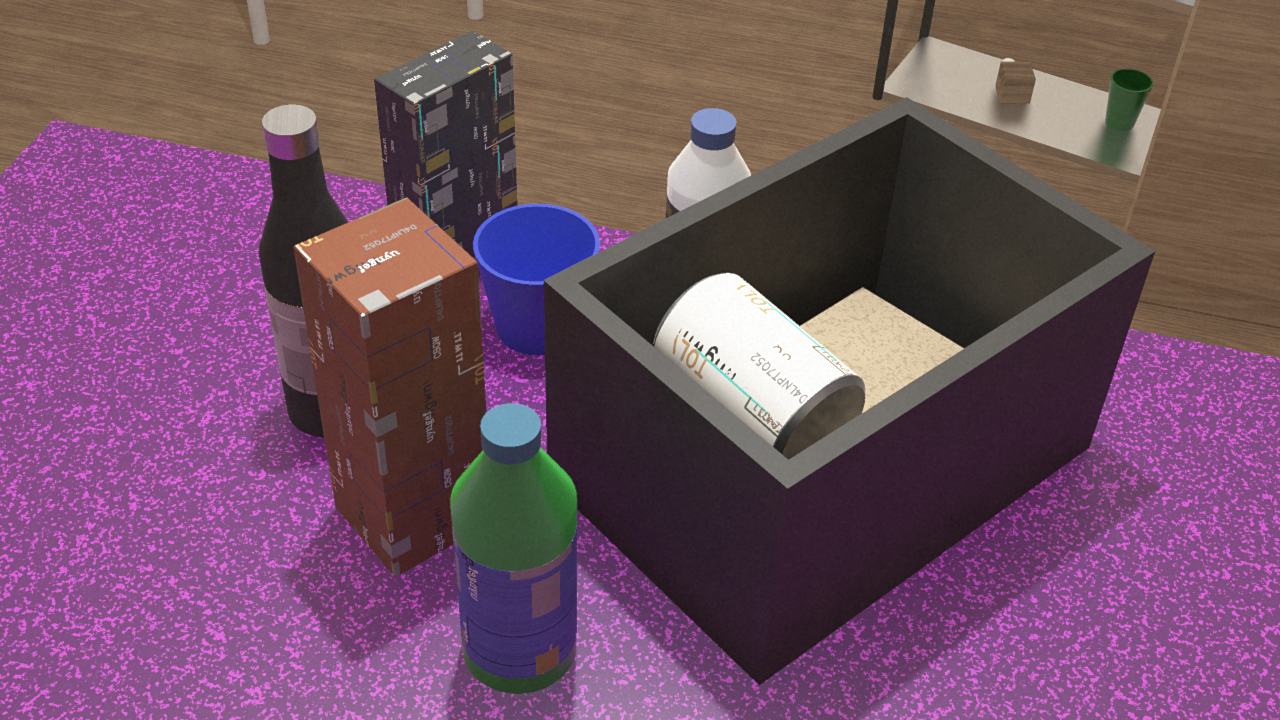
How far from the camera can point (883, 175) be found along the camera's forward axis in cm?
103.2

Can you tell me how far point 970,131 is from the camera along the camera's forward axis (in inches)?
101.79

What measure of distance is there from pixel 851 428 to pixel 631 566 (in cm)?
20.7

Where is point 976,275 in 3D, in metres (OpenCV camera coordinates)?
(0.222, -0.056, 1.025)

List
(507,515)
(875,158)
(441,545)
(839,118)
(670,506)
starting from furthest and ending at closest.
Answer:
1. (839,118)
2. (875,158)
3. (441,545)
4. (670,506)
5. (507,515)

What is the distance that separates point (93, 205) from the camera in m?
1.185

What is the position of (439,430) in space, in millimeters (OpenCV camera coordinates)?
(-114, 40, 883)

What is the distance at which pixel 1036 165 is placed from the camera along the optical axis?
2.522 m

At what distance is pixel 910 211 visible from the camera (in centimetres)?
104.8

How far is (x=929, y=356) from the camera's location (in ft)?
3.315

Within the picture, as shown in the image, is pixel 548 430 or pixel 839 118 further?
pixel 839 118

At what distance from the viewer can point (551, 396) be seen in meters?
0.938

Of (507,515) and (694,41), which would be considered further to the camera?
(694,41)

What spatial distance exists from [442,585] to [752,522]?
0.724 feet

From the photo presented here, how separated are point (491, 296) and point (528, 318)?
3.0 centimetres

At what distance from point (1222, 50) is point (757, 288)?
1236mm

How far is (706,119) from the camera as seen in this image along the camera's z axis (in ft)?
3.391
